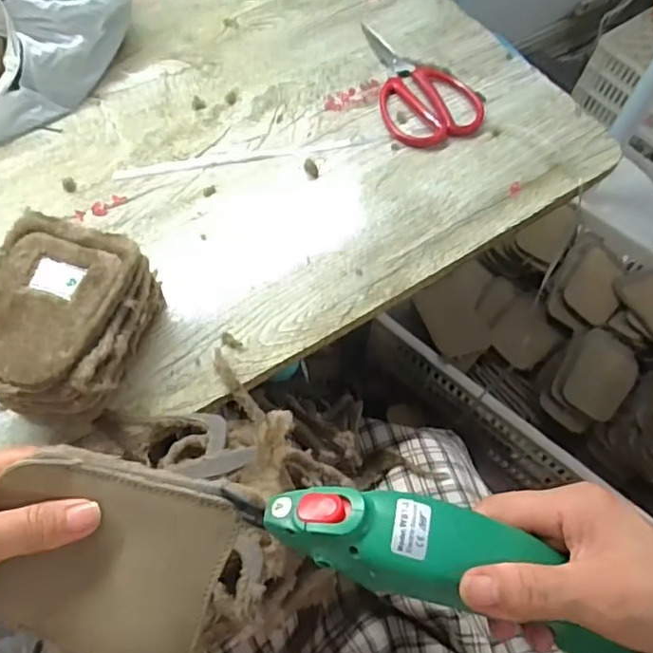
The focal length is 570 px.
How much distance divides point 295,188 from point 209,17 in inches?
11.02

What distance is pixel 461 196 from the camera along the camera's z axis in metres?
0.535

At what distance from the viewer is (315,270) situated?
1.602 feet

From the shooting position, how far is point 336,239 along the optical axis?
50.4 centimetres

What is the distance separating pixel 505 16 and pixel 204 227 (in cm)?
152.7

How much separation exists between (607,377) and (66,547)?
83.5cm

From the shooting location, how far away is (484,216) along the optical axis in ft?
1.720

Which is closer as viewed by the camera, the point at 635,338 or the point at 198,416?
the point at 198,416

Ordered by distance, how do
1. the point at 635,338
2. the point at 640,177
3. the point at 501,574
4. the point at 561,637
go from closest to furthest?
1. the point at 501,574
2. the point at 561,637
3. the point at 635,338
4. the point at 640,177

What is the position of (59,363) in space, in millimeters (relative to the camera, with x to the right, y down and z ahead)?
(-169, 24, 361)

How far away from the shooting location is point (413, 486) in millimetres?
494

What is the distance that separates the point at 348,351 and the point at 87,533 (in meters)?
0.777

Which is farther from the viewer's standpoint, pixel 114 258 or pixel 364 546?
pixel 114 258

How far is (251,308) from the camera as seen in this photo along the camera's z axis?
468 millimetres

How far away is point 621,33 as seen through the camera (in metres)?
1.273

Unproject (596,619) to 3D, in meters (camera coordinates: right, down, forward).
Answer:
(0.109, 0.118, 0.230)

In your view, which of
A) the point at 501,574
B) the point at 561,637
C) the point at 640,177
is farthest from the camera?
the point at 640,177

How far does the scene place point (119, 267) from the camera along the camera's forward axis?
402 millimetres

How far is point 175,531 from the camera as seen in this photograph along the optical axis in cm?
27.0

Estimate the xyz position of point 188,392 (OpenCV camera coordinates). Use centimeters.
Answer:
(-10.3, 4.9, 42.7)

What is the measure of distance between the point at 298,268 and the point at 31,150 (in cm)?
28.9

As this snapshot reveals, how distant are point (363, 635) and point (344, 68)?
21.42 inches
